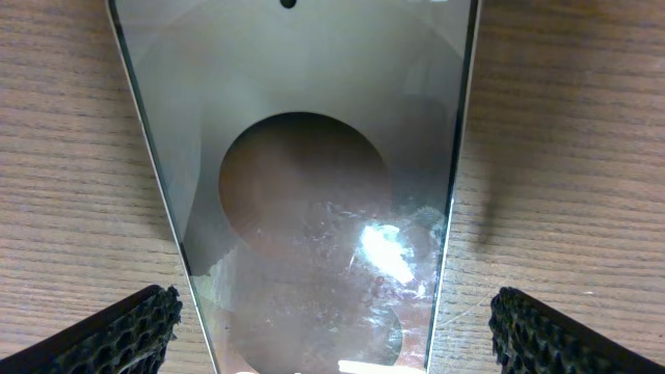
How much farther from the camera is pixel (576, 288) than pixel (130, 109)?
by 1.0 in
